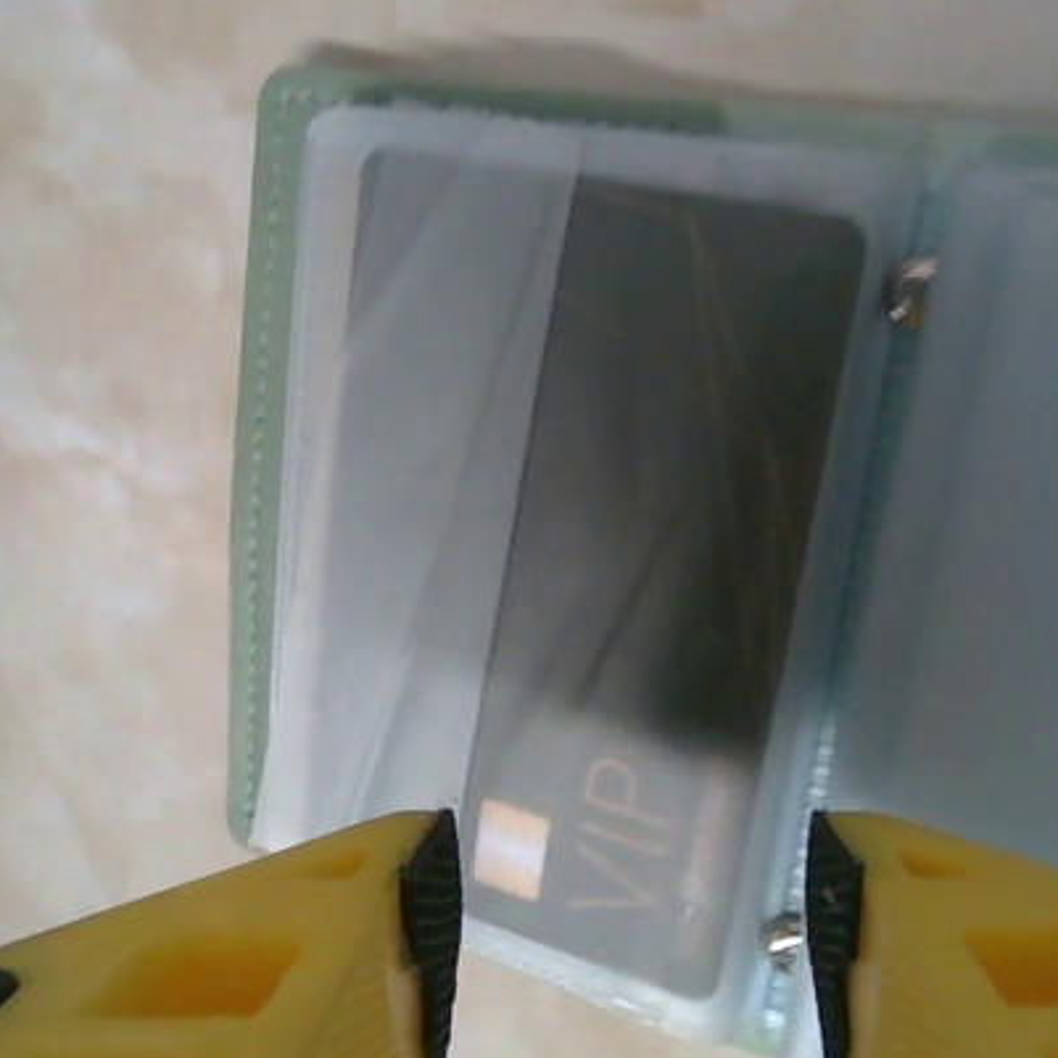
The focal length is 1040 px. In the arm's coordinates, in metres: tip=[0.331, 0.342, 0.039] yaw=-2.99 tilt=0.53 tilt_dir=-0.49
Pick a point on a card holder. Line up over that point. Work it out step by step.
Card holder: at (724, 470)
Spot straight below the gripper: (712, 776)
Offset right in the image ≈ 0.001 m
Offset up in the image ≈ 0.033 m
Image right, in the arm's axes = (cos(yaw), sin(yaw)) = (cos(-2.99), sin(-2.99)) = (-0.989, -0.151)
Image up, in the arm's axes = (-sin(yaw), cos(yaw)) = (0.151, -0.989)
Move = offset right · image right + offset up · image up = 0.001 · (-0.989, -0.151) + 0.033 · (0.151, -0.989) = (0.004, -0.033) m
Goal = tip + move = (0.331, 0.342) + (0.004, -0.033) = (0.335, 0.309) m
Distance to move = √(0.004² + (-0.033)²) = 0.033 m
Lined up before moving (within 0.02 m)? 0.033 ≥ 0.02, so no
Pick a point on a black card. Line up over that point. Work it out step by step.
Black card: at (700, 312)
Spot straight below the gripper: (712, 776)
Offset right in the image ≈ -0.001 m
Offset up in the image ≈ 0.049 m
Image right, in the arm's axes = (cos(yaw), sin(yaw)) = (cos(-2.99), sin(-2.99)) = (-0.989, -0.151)
Image up, in the arm's axes = (-sin(yaw), cos(yaw)) = (0.151, -0.989)
Move = offset right · image right + offset up · image up = -0.001 · (-0.989, -0.151) + 0.049 · (0.151, -0.989) = (0.008, -0.048) m
Goal = tip + move = (0.331, 0.342) + (0.008, -0.048) = (0.339, 0.294) m
Distance to move = √(0.008² + (-0.048)²) = 0.049 m
Lined up before moving (within 0.02 m)? 0.049 ≥ 0.02, so no
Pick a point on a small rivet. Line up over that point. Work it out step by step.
Small rivet: at (911, 280)
Spot straight below the gripper: (712, 776)
Offset right in the image ≈ 0.018 m
Offset up in the image ≈ 0.052 m
Image right, in the arm's axes = (cos(yaw), sin(yaw)) = (cos(-2.99), sin(-2.99)) = (-0.989, -0.151)
Image up, in the arm's axes = (-sin(yaw), cos(yaw)) = (0.151, -0.989)
Move = offset right · image right + offset up · image up = 0.018 · (-0.989, -0.151) + 0.052 · (0.151, -0.989) = (-0.010, -0.054) m
Goal = tip + move = (0.331, 0.342) + (-0.010, -0.054) = (0.321, 0.288) m
Distance to move = √((-0.010)² + (-0.054)²) = 0.055 m
Lined up before moving (within 0.02 m)? 0.055 ≥ 0.02, so no
